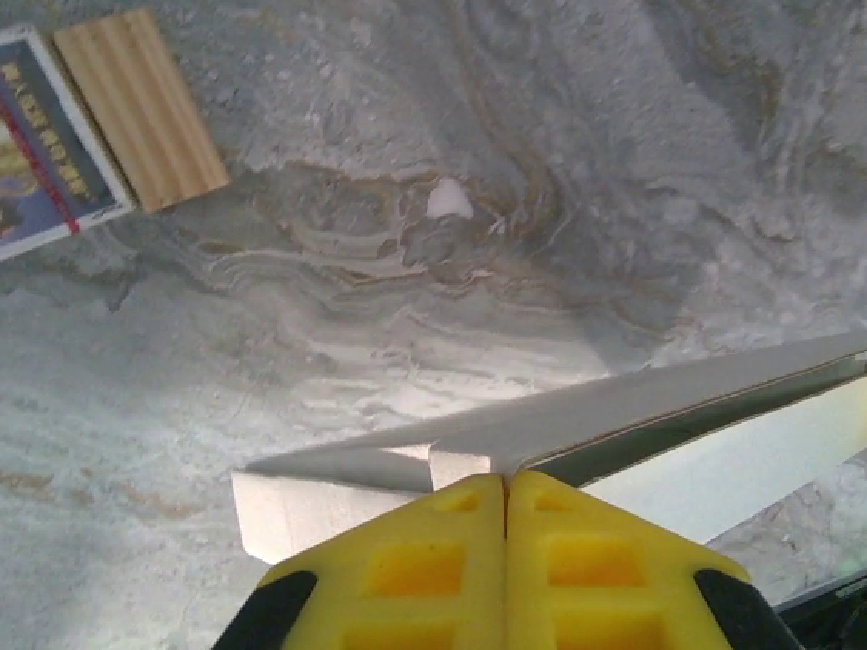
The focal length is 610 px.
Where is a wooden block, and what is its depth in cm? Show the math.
Location: (127, 76)
Edges: (100, 128), (187, 86)
Size in pixels = √((187 − 100)² + (128 − 86)²) = 97 px
Actual size ≈ 3.0 cm
Depth = focal length × actual size / size in pixels = 610 × 3.0 / 97 = 18.9 cm
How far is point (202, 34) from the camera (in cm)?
21.1
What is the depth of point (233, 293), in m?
0.233
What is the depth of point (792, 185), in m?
0.358
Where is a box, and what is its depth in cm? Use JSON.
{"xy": [692, 445], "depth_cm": 13.4}
